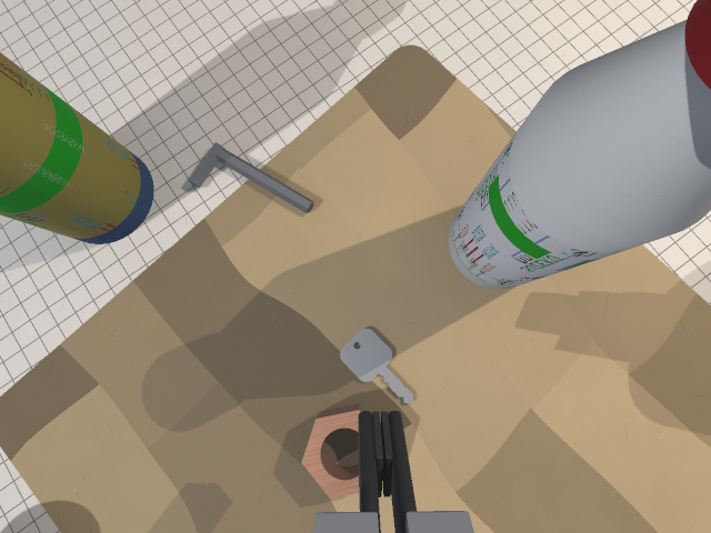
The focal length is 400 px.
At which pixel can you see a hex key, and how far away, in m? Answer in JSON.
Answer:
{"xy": [249, 173], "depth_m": 0.240}

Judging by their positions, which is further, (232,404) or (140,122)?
(140,122)

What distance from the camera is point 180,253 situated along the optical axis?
242mm

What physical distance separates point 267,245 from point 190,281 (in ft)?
0.164

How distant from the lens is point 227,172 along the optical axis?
0.820ft

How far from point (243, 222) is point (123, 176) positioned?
0.068 meters

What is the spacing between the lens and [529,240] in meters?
0.141

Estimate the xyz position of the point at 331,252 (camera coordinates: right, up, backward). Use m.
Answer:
(-0.014, 0.008, -0.238)

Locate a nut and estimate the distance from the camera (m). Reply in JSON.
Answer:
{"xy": [319, 458], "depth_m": 0.200}

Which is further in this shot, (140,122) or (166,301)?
(140,122)

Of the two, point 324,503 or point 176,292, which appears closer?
point 324,503

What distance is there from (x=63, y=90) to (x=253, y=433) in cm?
25.3

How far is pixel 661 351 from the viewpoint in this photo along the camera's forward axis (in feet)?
0.729

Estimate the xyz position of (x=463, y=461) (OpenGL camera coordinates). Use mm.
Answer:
(59, -105, -216)

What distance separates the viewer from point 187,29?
0.880 ft

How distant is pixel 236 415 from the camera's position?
0.225m

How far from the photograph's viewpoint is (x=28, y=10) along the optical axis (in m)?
0.275

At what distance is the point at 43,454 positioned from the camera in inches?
8.85

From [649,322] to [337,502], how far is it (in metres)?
0.200

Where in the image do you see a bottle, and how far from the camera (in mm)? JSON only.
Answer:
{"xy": [598, 163], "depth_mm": 99}
